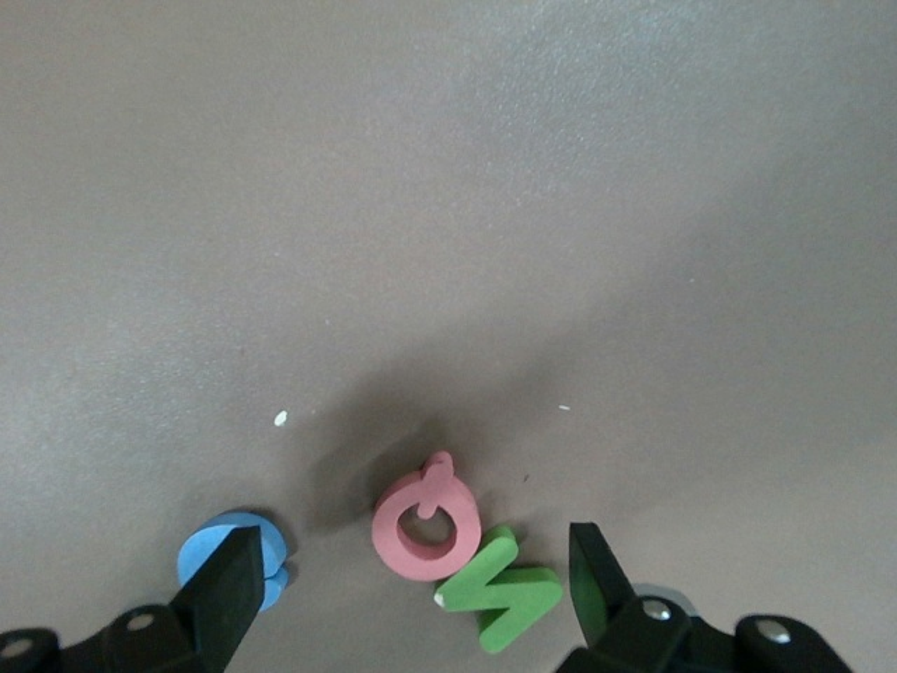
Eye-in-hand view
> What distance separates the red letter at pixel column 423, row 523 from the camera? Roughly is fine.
171 mm
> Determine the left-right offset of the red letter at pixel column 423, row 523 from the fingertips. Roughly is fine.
right by 2 mm
